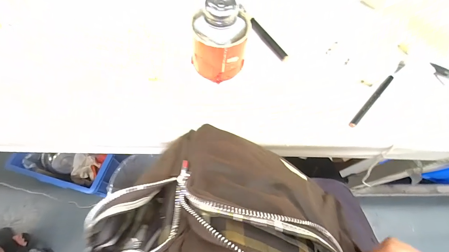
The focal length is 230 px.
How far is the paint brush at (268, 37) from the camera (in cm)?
37.7
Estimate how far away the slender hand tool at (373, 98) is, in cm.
32.7
